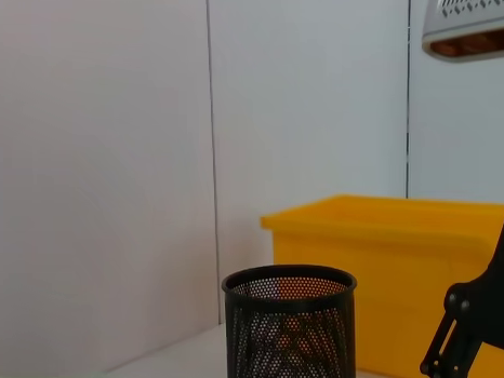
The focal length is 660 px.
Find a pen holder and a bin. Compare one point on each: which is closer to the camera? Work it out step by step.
Pen holder: pixel (289, 361), depth ≈ 37.2 cm
Bin: pixel (410, 274), depth ≈ 47.1 cm
Comparison: 37.2 < 47.1
Closer to the camera: pen holder
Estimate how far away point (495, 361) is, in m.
0.452
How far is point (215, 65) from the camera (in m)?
0.610
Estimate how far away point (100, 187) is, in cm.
51.1
